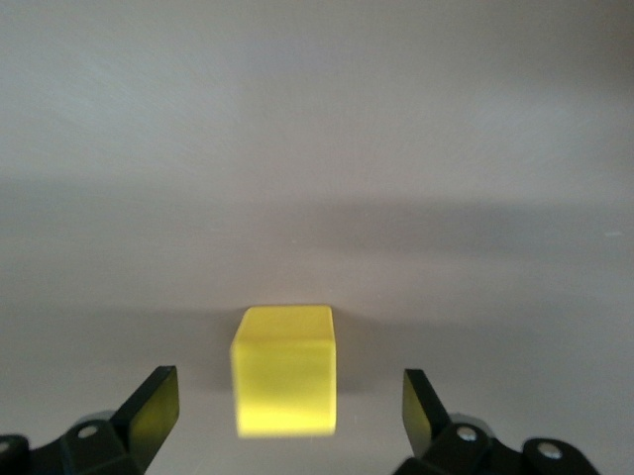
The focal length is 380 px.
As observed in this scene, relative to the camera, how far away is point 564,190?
0.219 m

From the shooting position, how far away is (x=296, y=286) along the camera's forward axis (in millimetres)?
229

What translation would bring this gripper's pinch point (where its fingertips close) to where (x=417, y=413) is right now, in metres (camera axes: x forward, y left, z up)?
(-0.039, -0.043, 0.003)

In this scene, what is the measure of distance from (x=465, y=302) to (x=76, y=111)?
0.807 ft

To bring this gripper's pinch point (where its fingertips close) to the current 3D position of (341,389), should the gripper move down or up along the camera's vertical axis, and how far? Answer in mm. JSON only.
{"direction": "down", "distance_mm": 36}

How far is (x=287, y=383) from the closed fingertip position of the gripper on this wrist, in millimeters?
26

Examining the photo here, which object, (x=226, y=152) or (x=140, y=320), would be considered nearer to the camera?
(x=226, y=152)

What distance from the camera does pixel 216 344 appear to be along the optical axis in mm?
236

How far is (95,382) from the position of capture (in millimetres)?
240

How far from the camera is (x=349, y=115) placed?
0.682ft

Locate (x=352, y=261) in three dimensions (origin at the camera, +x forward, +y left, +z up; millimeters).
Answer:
(226, -19, -13)

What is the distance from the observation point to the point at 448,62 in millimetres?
203

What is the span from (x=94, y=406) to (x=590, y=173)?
1.094 ft

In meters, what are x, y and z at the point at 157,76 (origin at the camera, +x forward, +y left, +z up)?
(0.202, 0.086, 0.086)

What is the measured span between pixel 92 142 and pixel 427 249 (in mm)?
198

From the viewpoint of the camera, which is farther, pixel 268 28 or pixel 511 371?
pixel 511 371

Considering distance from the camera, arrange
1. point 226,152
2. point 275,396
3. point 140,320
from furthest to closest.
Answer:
1. point 140,320
2. point 226,152
3. point 275,396

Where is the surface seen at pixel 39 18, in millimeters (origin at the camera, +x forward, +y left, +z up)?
(195, 144, 113)

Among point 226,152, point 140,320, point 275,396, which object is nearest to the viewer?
point 275,396

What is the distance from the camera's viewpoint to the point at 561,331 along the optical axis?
0.238 m

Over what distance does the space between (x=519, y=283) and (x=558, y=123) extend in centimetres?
9.4

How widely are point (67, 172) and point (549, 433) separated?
13.41 inches

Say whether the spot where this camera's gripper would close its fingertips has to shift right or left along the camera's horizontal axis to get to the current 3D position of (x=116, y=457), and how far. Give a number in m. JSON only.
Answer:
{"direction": "left", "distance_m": 0.039}

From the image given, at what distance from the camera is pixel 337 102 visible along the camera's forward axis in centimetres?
20.6

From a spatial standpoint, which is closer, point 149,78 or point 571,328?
point 149,78

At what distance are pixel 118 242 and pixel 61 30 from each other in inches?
4.50

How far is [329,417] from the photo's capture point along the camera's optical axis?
0.628 feet
